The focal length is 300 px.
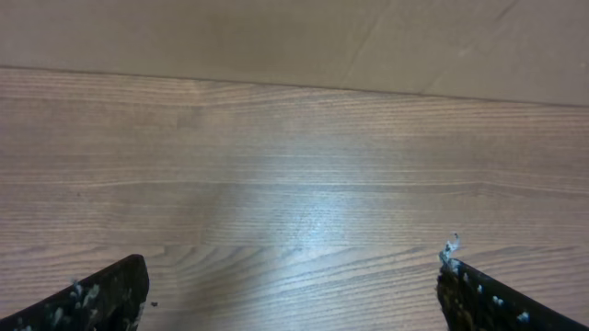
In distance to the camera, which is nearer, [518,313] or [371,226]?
[518,313]

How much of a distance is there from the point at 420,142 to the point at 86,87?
528 mm

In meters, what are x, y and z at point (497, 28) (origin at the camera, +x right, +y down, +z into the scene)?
(0.249, -0.171, 0.365)

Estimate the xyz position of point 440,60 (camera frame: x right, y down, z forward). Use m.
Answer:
(0.208, -0.153, 0.428)

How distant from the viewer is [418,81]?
0.480m

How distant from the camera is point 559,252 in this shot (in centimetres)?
48.0

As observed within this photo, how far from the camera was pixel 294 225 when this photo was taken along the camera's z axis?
17.09 inches

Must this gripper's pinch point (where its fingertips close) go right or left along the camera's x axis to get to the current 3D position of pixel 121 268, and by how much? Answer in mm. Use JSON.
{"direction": "left", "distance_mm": 47}

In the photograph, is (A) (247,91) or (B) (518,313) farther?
(A) (247,91)

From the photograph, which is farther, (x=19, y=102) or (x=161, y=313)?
(x=19, y=102)

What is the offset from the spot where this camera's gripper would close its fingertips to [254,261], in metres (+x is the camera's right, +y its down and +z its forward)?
(-0.056, 0.098, 0.318)

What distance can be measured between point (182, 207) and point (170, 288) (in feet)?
0.350

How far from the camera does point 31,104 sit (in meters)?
0.426

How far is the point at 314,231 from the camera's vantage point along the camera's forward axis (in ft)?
1.430

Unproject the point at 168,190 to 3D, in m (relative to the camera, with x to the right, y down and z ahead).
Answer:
(-0.179, 0.035, 0.422)

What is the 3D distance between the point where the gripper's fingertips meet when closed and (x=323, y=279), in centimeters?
35.1

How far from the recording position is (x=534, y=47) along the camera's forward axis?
0.402 m

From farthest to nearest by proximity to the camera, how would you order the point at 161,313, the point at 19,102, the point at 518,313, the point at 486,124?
1. the point at 486,124
2. the point at 19,102
3. the point at 161,313
4. the point at 518,313

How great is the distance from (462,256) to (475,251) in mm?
25

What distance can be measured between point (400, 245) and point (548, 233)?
0.859 ft

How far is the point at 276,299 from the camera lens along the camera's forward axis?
40.5cm

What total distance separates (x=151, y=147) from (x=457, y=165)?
1.591 ft

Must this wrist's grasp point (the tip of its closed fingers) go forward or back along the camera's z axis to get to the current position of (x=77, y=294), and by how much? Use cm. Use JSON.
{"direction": "back", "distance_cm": 2.9}

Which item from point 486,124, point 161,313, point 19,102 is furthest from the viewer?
point 486,124

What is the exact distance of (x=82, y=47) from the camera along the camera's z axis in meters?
0.395

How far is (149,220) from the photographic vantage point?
16.09 inches

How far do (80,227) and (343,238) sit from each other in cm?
36.0
